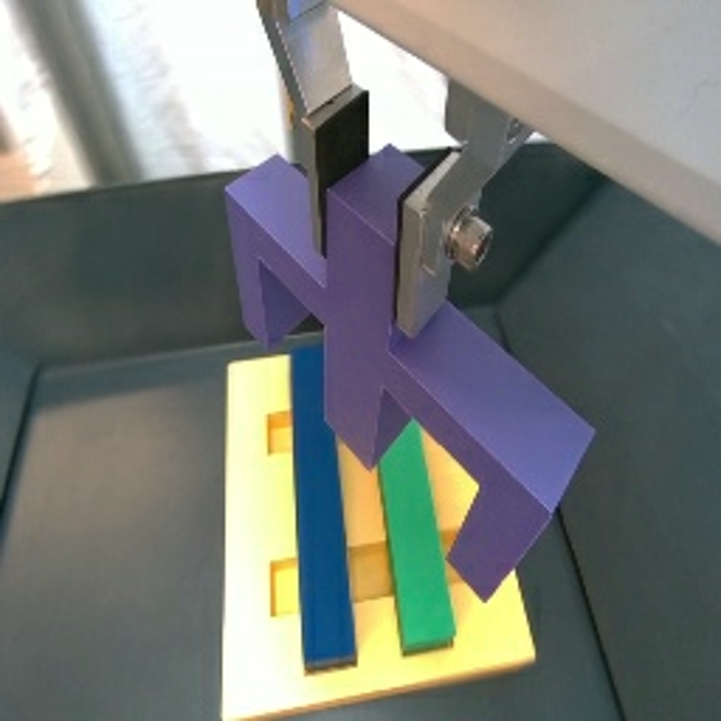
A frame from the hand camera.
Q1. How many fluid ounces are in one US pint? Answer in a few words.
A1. 16 US fluid ounces

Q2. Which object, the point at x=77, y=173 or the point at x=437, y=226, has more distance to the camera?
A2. The point at x=77, y=173

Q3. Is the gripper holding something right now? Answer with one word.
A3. Yes

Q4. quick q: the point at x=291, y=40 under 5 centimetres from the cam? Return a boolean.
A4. False

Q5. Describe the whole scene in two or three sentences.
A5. A robot gripper holds a purple block with several prongs above a dark bin. Inside the bin lies a pale yellow, wood-like board with recessed slots, and a blue bar and a green bar are set into it. Something bright and whitish is visible beyond the bin's far wall.

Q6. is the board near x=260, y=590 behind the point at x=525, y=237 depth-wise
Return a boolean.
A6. False

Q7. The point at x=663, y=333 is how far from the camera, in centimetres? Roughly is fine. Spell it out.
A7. Thirty-eight centimetres

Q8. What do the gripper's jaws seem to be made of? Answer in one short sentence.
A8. They seem to be made mostly of metal, with dark pads on the gripping faces.

